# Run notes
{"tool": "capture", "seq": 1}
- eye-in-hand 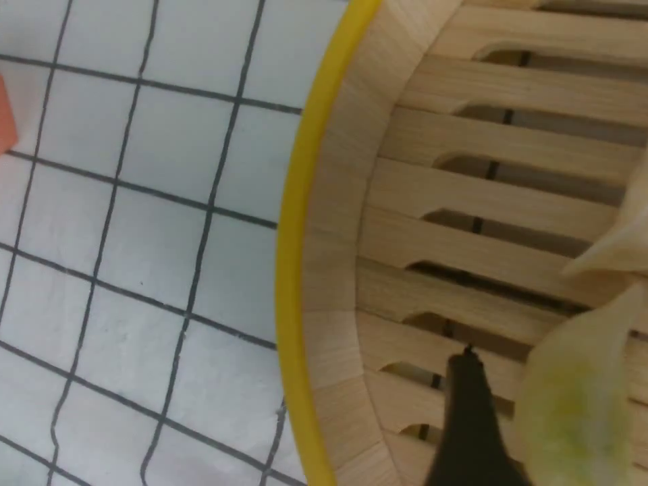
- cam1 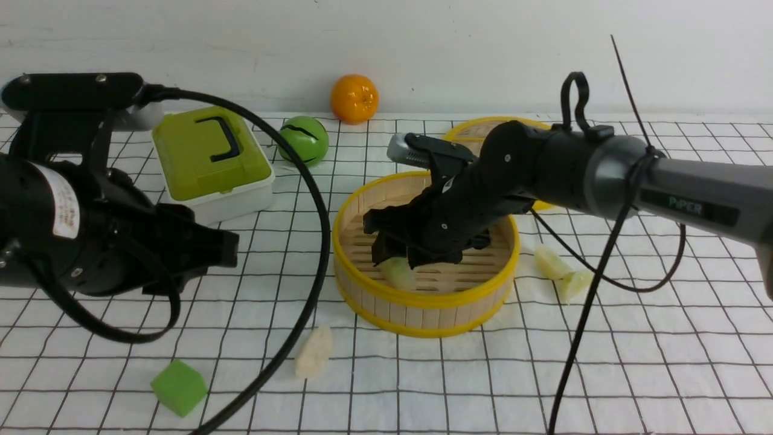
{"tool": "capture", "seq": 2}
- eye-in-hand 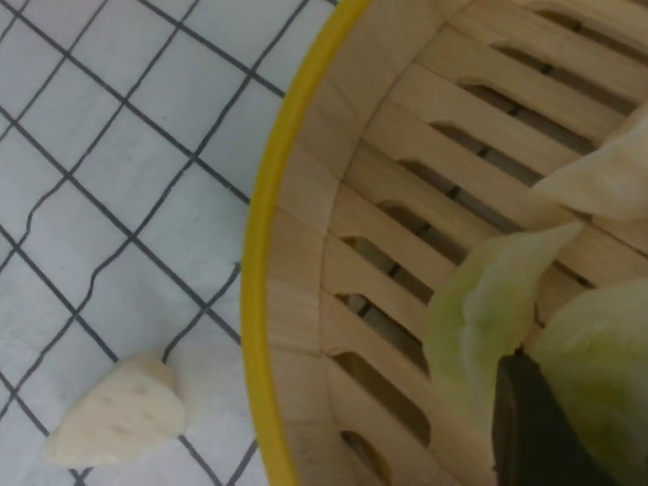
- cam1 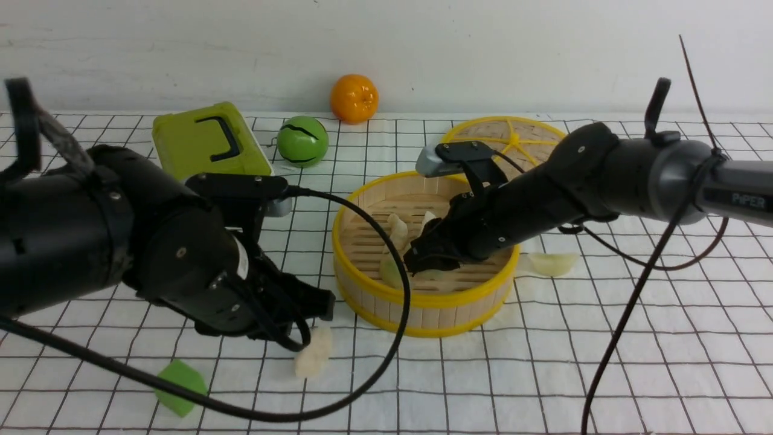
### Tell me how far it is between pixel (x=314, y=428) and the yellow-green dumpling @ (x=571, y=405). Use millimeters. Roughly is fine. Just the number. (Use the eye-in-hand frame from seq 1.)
55

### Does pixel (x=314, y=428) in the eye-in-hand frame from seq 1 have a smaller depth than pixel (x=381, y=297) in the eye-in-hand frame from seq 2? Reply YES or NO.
YES

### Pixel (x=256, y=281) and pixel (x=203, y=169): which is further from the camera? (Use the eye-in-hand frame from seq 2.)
pixel (x=203, y=169)

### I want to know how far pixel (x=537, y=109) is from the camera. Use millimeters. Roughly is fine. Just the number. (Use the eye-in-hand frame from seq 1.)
147

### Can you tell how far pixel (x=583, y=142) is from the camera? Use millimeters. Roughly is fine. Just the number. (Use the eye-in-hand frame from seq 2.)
159

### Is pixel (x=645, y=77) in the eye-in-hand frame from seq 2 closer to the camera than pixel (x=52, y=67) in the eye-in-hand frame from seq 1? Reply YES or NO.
YES

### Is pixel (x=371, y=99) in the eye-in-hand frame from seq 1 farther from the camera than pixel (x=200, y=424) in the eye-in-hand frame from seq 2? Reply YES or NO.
NO

